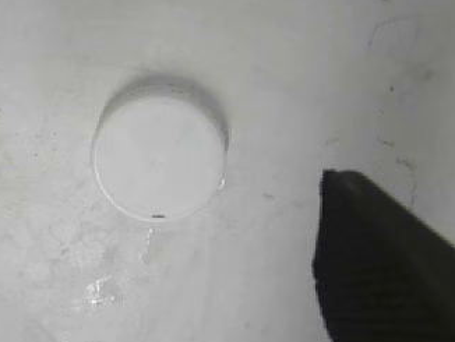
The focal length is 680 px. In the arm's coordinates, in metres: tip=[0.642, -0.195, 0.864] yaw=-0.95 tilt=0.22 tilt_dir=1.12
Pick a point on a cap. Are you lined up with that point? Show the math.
Cap: at (159, 157)
Going straight down, the gripper lands at: (169, 105)
Offset right in the picture ≈ -0.002 m
Offset up in the picture ≈ -0.015 m
Picture right, in the arm's axes = (cos(yaw), sin(yaw)) = (cos(-0.95), sin(-0.95)) = (0.582, -0.813)
Picture up, in the arm's axes = (-sin(yaw), cos(yaw)) = (0.813, 0.582)
Move = offset right × picture right + offset up × picture up = -0.002 × (0.582, -0.813) + (-0.015) × (0.813, 0.582) = (-0.013, -0.007) m
Target = tip + move = (0.642, -0.195) + (-0.013, -0.007) = (0.629, -0.202) m
Distance to move = √((-0.013)² + (-0.007)²) = 0.015 m
Lined up (within 0.02 m)? 0.015 < 0.02, so yes
